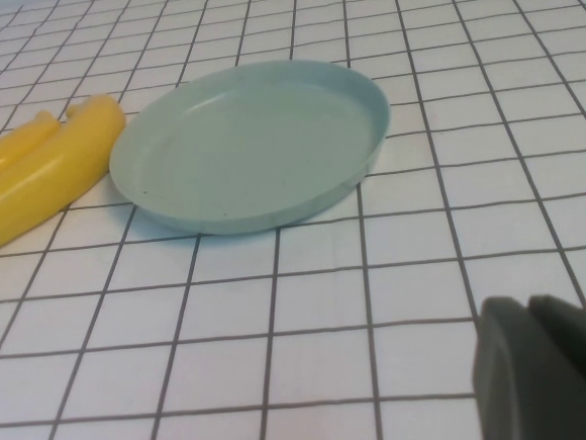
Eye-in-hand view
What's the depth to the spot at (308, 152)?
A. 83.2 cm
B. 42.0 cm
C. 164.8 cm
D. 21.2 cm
B. 42.0 cm

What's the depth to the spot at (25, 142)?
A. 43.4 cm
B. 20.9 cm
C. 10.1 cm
A. 43.4 cm

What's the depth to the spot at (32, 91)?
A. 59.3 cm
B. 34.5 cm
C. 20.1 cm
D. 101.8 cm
A. 59.3 cm

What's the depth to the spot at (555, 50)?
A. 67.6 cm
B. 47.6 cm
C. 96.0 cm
B. 47.6 cm

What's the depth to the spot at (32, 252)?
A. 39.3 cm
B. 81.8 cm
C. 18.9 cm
A. 39.3 cm

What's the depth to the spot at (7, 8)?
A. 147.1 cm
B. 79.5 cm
B. 79.5 cm

